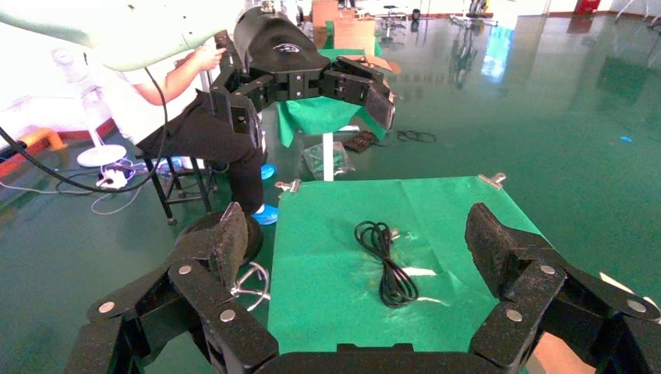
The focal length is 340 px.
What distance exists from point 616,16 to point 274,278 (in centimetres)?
753.9

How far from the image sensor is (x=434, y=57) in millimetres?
4216

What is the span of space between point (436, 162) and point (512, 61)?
2657mm

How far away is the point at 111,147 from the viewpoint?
2.426m

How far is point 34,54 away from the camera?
88.60 inches

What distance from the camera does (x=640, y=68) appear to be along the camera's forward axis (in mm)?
3785

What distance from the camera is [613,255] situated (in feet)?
5.145

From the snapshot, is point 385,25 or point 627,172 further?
point 385,25

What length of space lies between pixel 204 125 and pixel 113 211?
991mm

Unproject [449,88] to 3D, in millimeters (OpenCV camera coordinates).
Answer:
(1177, -1034, 3421)

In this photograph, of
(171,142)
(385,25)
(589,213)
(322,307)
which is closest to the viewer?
(322,307)

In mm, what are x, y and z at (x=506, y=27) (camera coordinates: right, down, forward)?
(2681, -2523, 5208)

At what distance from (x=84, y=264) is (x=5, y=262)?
389 millimetres

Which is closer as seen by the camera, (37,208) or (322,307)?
(322,307)

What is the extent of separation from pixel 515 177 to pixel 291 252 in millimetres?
1900

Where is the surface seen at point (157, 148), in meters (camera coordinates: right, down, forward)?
(-0.761, -0.185, 1.473)

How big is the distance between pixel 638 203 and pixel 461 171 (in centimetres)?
95.5

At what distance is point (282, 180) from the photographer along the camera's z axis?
225.0cm

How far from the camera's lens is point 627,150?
7.759ft

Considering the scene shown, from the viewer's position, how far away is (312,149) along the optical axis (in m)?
2.563

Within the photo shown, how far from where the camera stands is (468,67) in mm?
3896

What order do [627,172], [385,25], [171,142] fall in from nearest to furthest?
[171,142]
[627,172]
[385,25]
